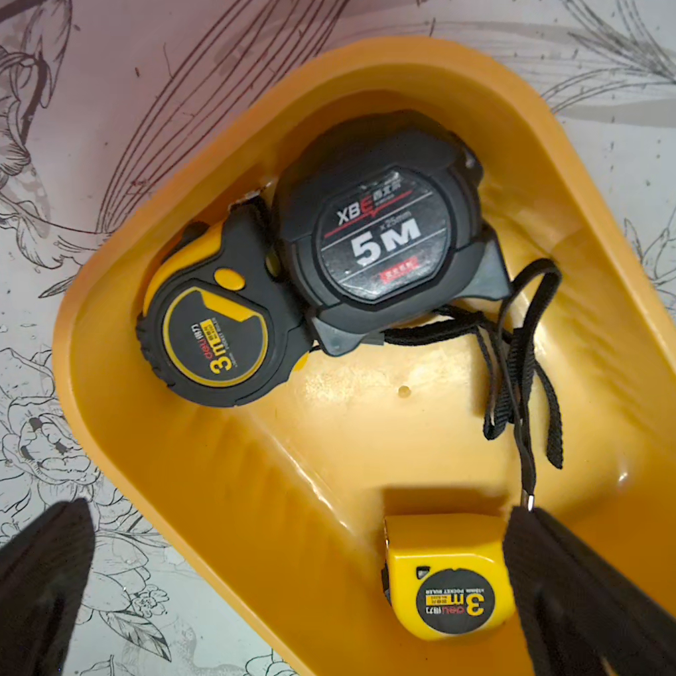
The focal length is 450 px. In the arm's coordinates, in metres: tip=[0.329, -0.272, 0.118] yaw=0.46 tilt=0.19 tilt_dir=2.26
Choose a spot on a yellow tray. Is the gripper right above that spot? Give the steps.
Yellow tray: at (270, 485)
Going straight down, the gripper lands at: (315, 326)
Offset right in the image ≈ -0.019 m
Offset up in the image ≈ -0.067 m
Image right, in the arm's axes = (cos(yaw), sin(yaw)) = (cos(0.46), sin(0.46)) = (0.896, 0.444)
Image up, in the arm's axes = (-sin(yaw), cos(yaw)) = (-0.444, 0.896)
Move = offset right * image right + offset up * image up = -0.019 * (0.896, 0.444) + (-0.067) * (-0.444, 0.896) = (0.013, -0.068) m
Target = tip + move = (0.329, -0.272) + (0.013, -0.068) = (0.342, -0.340) m
Length of the move = sqrt(0.013^2 + (-0.068)^2) = 0.069 m
Lined up (within 0.02 m)? 0.069 >= 0.02, so no
